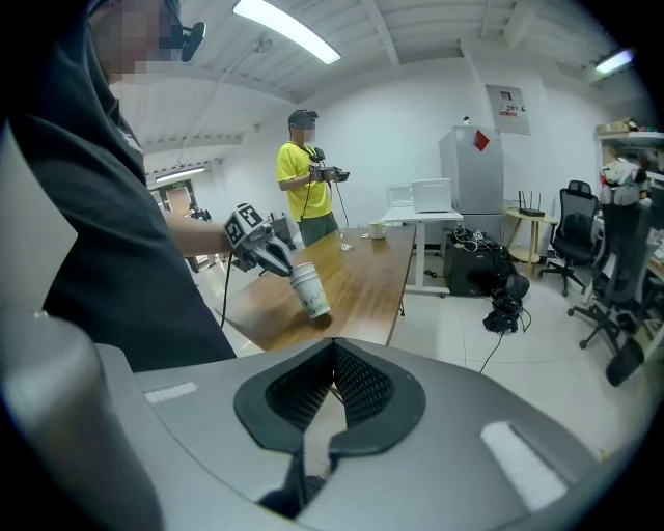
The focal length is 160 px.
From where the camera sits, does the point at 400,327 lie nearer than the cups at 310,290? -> nope
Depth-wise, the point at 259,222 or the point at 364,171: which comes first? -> point at 259,222
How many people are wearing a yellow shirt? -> Just one
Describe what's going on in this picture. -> In a white-walled room, a person in dark clothing uses a hand-held gripper on a paper cup at a wooden table, while another person in a yellow shirt stands behind it holding similar equipment.
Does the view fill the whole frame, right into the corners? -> No, the wide-angle view is rounded, leaving the corners black.
